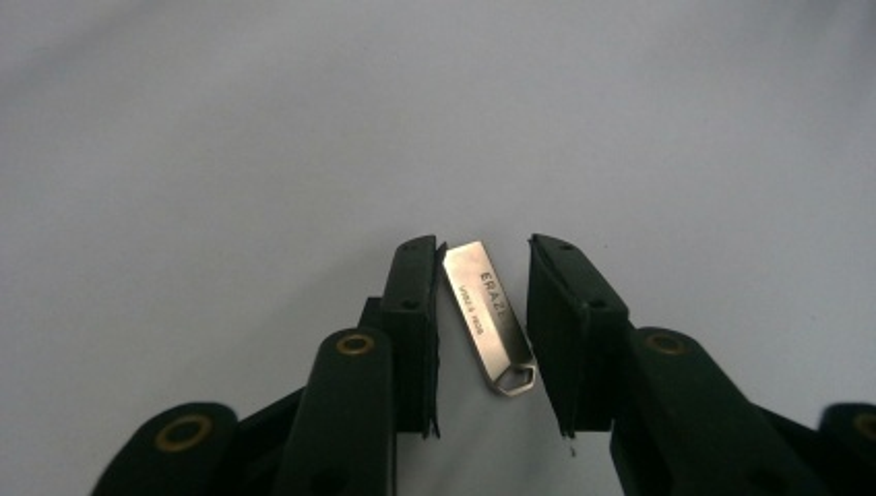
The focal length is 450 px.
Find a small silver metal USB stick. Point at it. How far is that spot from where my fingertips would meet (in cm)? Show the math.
Where the fingertips would meet: at (476, 278), depth ≈ 11.4 cm
Small silver metal USB stick: at (488, 315), depth ≈ 11.2 cm
Ahead = object depth - fingertip depth = 11.2 - 11.4 = -0.2 cm
Right of the fingertips ≈ 0.3 cm
Down from the fingertips ≈ 0.9 cm
Straight-line distance = sqrt(ahead^2 + right^2 + down^2) = sqrt((-0.2)^2 + 0.3^2 + 0.9^2) = 1.0 cm
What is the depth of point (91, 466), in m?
0.09
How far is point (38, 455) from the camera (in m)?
0.09
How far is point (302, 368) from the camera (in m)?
0.10
